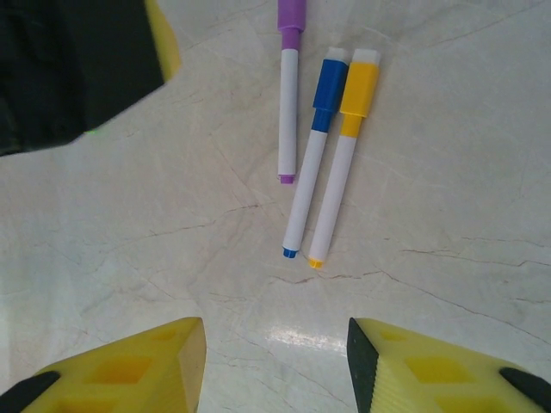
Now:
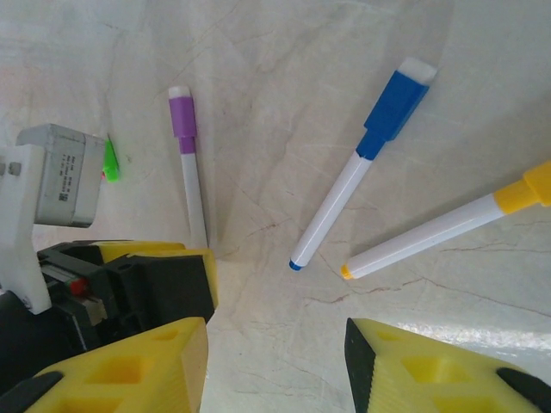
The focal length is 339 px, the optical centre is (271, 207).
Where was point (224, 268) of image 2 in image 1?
[193, 239]
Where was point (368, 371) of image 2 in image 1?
on the gripper
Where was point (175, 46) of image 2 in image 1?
[195, 19]
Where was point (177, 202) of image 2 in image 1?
[158, 167]
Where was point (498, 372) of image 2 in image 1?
on the gripper
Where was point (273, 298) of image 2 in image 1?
[239, 273]
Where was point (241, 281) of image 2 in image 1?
[209, 253]
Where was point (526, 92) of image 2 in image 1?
[491, 138]
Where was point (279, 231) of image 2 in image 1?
[260, 212]
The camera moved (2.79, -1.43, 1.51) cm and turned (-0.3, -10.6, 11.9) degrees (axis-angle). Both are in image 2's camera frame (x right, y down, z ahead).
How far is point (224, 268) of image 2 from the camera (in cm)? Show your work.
Same point in image 1: (193, 239)
Lens distortion: small
Without the rotation = (193, 239) rotated by (0.3, 10.6, -11.9) degrees = (264, 245)
Shift in x = 264 − 224 = 40 px
Pixels from centre = 264 − 271 = -7 px
Depth = (focal length × move right − pixels from centre × move ahead) ÷ shift = (339 × 2.79 − (-7) × 1.51) ÷ 40 = (945.81 − (-10.57)) ÷ 40 = 956.38 ÷ 40 = 23.9 cm
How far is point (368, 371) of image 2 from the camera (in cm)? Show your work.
Same point in image 1: it moves with the camera, so can't triangulate
Depth by eye ≈ 7.3 cm
